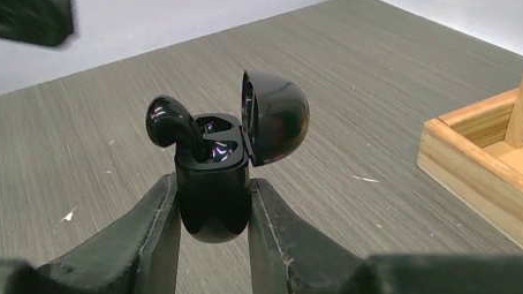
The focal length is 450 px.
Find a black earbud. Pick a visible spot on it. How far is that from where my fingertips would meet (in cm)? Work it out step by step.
Where the fingertips would meet: pixel (214, 186), depth: about 14.9 cm
Black earbud: pixel (169, 121), depth: about 12.2 cm
Ahead = object depth - fingertip depth = 12.2 - 14.9 = -2.7 cm
Right of the fingertips: about -1.2 cm
Down from the fingertips: about -2.1 cm
Total distance = sqrt(ahead^2 + right^2 + down^2) = sqrt((-2.7)^2 + (-1.2)^2 + (-2.1)^2) = 3.6 cm
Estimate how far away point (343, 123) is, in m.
0.52
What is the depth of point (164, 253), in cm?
10.6
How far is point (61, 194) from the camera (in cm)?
46.9
